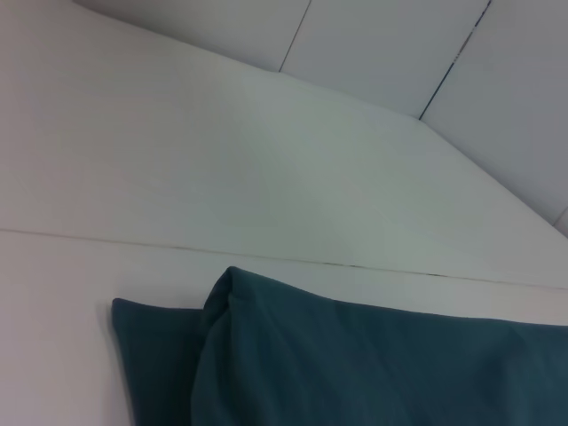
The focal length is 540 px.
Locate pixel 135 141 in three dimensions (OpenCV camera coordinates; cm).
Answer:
(-13.9, -7.4, 53.0)

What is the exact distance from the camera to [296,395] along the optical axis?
299 mm

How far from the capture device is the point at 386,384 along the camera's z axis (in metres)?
0.368

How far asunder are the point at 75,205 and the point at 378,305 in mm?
259

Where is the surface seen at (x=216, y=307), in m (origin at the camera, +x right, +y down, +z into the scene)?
(-0.036, 0.054, 0.319)

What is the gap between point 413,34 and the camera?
111.2 cm

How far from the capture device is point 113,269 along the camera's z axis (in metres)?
0.357

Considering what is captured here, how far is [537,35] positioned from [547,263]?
508mm

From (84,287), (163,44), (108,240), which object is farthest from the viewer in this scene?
(163,44)

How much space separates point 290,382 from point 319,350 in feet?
0.215

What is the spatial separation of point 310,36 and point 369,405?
0.812 m

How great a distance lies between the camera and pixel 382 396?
1.182ft

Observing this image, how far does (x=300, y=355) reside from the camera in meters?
0.317

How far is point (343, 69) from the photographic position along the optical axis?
43.00 inches

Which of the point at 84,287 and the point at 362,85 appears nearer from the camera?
the point at 84,287

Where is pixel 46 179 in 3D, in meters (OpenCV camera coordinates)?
(-0.174, -0.028, 0.411)

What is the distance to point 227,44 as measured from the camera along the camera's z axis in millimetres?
962

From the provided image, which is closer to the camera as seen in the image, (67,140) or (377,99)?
(67,140)

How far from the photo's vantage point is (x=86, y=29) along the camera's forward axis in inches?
29.66

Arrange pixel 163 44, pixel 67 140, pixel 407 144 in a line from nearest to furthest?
pixel 67 140, pixel 163 44, pixel 407 144

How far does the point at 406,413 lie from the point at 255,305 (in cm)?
13.7

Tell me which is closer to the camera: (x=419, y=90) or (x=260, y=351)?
(x=260, y=351)

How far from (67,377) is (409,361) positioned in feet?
0.791
